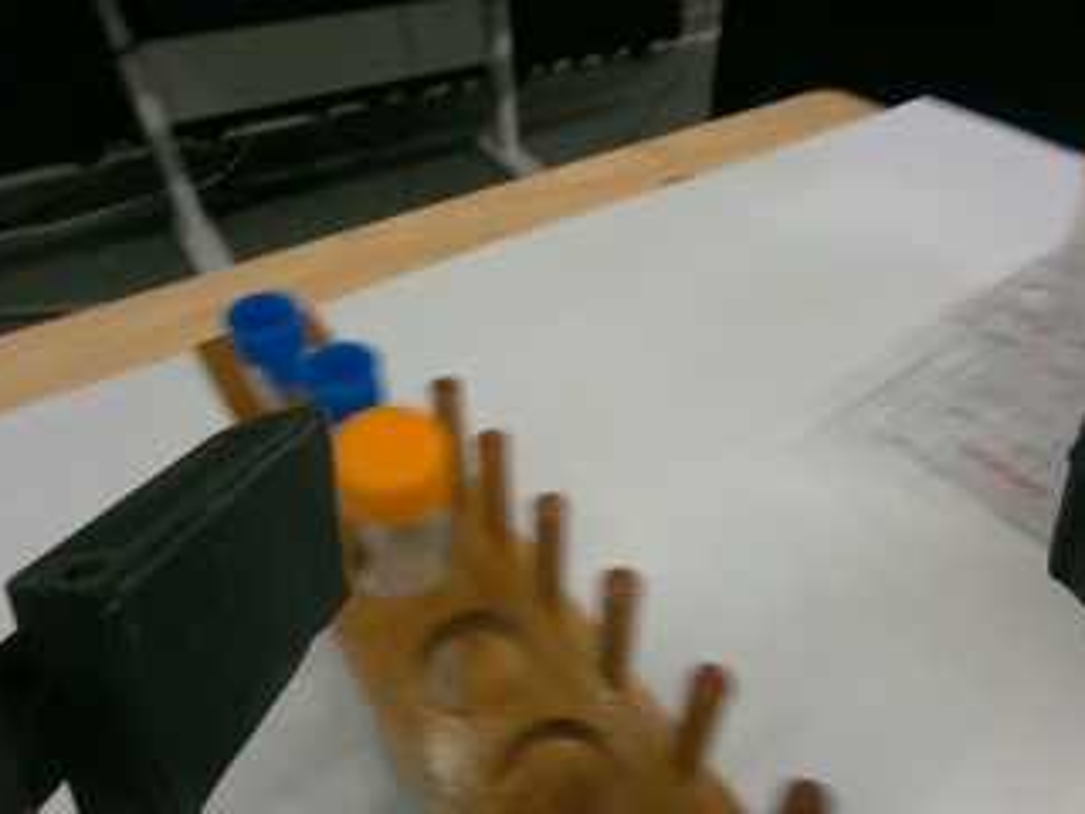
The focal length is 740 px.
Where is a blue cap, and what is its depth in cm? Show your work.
Location: (340, 364)
Edge pixels: (309, 393), (377, 363)
Apparent span = √((377 - 309)² + (393 - 363)²) = 74 px
True span ≈ 1.5 cm
Distance = focal length × true span / apparent span = 740 × 1.5 / 74 = 15.0 cm
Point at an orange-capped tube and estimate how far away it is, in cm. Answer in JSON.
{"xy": [395, 446], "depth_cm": 13.3}
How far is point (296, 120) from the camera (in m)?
2.011
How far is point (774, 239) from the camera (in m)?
0.443
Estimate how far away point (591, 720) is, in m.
0.187
